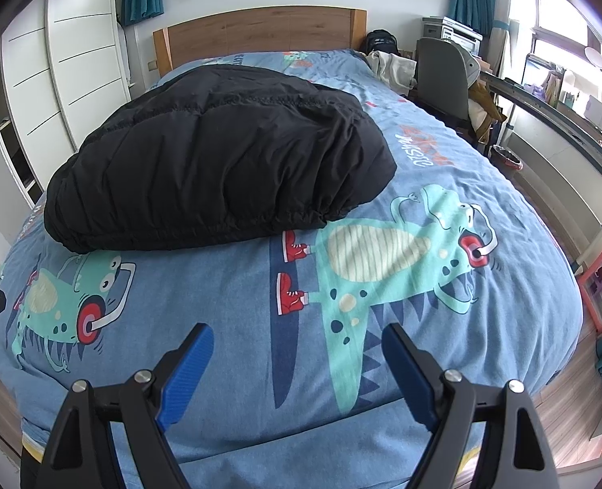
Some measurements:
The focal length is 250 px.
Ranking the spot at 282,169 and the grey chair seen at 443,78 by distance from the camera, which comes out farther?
That's the grey chair seen at 443,78.
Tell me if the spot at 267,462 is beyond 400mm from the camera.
No.
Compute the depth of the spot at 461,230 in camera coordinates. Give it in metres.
Around 0.311m.
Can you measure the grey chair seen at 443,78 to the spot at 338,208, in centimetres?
I'd say 135.0cm.
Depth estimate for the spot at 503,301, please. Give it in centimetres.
Estimated at 23.7cm.
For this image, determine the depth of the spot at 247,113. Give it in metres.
About 0.249m from the camera.
